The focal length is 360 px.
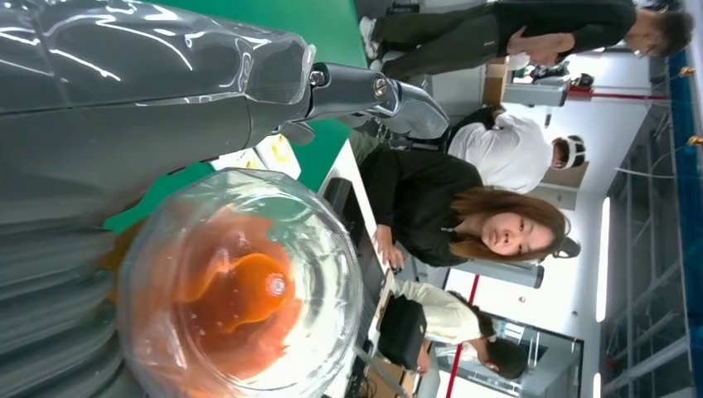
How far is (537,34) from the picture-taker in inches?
56.21

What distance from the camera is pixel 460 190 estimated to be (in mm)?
929

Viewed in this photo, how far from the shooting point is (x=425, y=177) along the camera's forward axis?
36.98 inches

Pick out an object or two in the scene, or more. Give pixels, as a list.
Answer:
- clear cap (240, 287)
